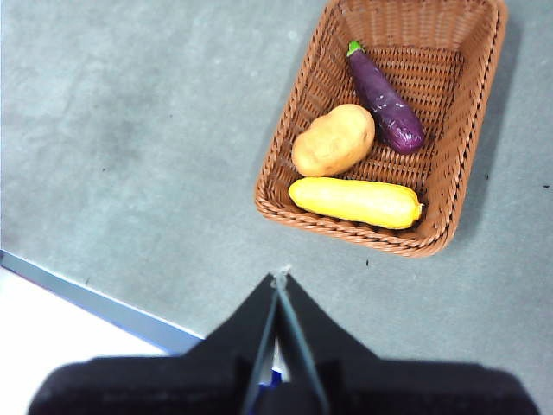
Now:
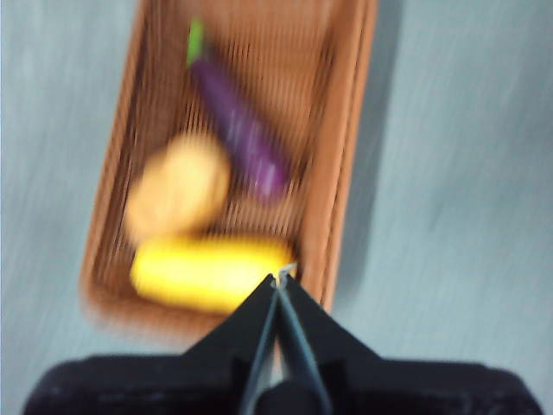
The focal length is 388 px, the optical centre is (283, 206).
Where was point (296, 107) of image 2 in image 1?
[427, 96]
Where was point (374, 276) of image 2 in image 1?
[485, 231]
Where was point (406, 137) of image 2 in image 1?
[521, 125]
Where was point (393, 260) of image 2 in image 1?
[503, 220]
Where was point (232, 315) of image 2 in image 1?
on the gripper
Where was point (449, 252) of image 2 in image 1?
out of view
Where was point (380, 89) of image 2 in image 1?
[500, 88]
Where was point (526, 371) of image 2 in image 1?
out of view
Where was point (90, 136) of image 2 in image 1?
[254, 111]
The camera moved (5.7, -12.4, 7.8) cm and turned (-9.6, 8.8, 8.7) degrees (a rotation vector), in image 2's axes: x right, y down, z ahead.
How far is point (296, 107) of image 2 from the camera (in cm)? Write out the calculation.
Same point in image 1: (427, 96)
Lens distortion: small
Without the rotation = (427, 96) rotated by (9.6, -8.8, -8.7) degrees = (346, 11)
Parallax in y = 11 - 107 = -96 px
Pixels from centre = 11 - 206 = -195 px
Depth = (focal length * move down - pixels from centre * move ahead) / parallax = (388 * (-12.4) - (-195) * 7.8) / (-96) = (-4811.2 - (-1521)) / (-96) = -3290.2 / (-96) = 34.3 cm
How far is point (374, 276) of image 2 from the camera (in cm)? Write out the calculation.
Same point in image 1: (485, 231)
Lens distortion: small
Without the rotation = (485, 231) rotated by (9.6, -8.8, -8.7) degrees = (412, 142)
Parallax in y = 142 - 276 = -134 px
Pixels from centre = 142 - 206 = -64 px
Depth = (focal length * move down - pixels from centre * move ahead) / parallax = (388 * (-12.4) - (-64) * 7.8) / (-134) = (-4811.2 - (-499.2)) / (-134) = -4312 / (-134) = 32.2 cm
